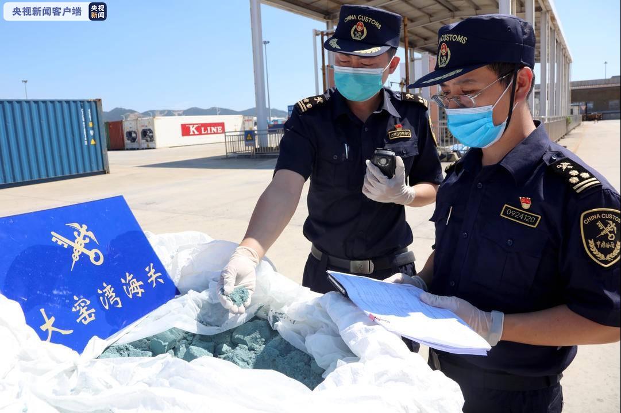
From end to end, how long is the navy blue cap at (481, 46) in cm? 24.1 cm.
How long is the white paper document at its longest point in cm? 30.2 cm.
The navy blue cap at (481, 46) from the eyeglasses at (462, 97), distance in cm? 10.3 cm.
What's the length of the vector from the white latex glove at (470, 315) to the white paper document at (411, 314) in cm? 10.3 cm.
